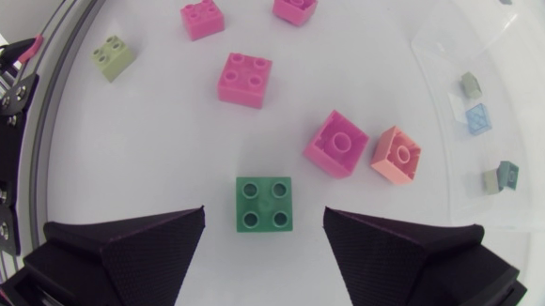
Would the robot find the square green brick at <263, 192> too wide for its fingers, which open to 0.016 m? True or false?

true

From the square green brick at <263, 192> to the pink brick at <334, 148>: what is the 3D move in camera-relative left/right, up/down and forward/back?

right 0.044 m, then up 0.025 m, then forward 0.010 m

